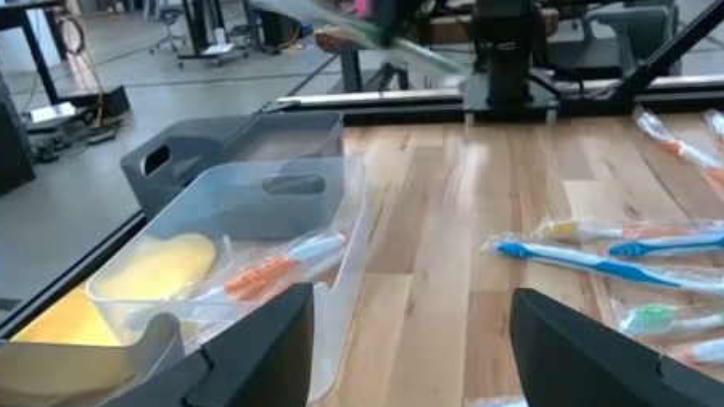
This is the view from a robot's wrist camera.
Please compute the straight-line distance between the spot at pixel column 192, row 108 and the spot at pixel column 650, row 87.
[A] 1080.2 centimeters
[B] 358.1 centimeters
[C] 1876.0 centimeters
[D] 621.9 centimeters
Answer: [B] 358.1 centimeters
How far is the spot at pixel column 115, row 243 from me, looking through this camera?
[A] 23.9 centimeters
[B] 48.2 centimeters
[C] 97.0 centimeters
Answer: [B] 48.2 centimeters
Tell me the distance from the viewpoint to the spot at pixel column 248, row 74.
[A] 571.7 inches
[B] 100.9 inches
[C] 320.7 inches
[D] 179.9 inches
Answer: [D] 179.9 inches
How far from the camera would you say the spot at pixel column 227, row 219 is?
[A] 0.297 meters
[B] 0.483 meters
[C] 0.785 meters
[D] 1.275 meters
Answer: [B] 0.483 meters
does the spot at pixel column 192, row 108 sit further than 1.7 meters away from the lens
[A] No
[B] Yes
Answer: [B] Yes
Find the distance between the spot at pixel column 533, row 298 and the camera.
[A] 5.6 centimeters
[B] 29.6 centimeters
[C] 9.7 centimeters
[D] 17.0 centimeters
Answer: [C] 9.7 centimeters
